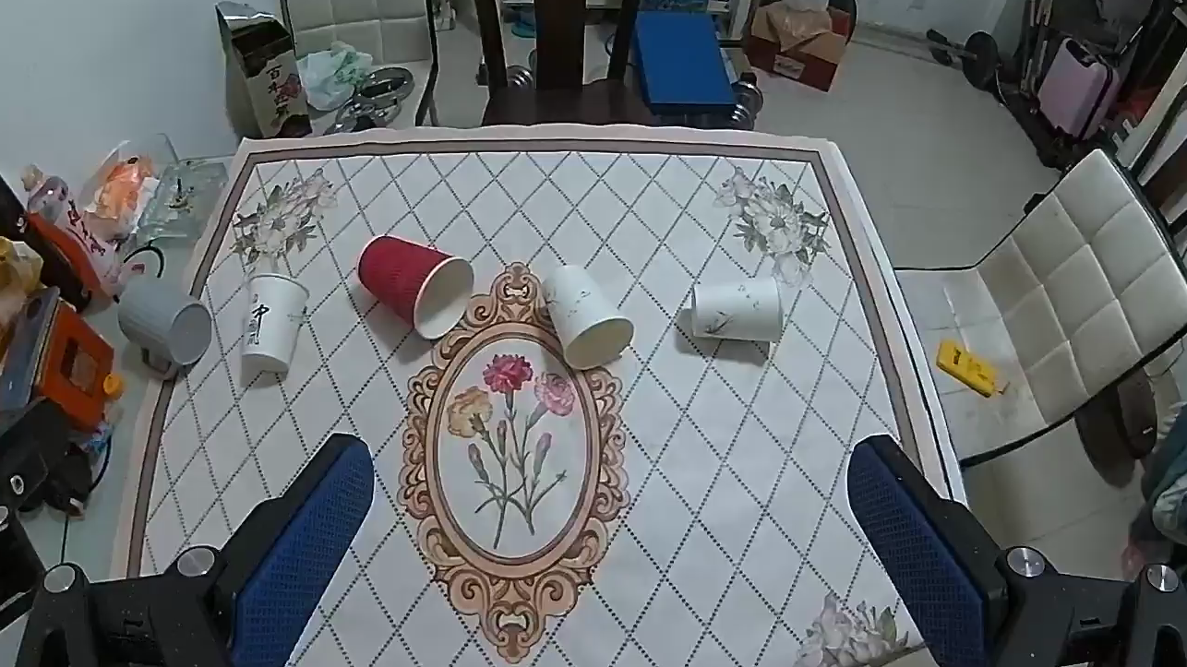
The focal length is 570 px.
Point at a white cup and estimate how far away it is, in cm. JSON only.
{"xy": [585, 316], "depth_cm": 54.0}
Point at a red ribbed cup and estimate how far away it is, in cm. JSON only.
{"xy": [414, 284], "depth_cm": 53.0}
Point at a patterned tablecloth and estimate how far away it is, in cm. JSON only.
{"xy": [708, 481], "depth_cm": 51.9}
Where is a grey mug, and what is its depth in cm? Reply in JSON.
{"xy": [165, 328], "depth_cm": 47.7}
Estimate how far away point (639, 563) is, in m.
0.469
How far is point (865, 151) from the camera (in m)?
1.999
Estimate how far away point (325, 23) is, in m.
1.281
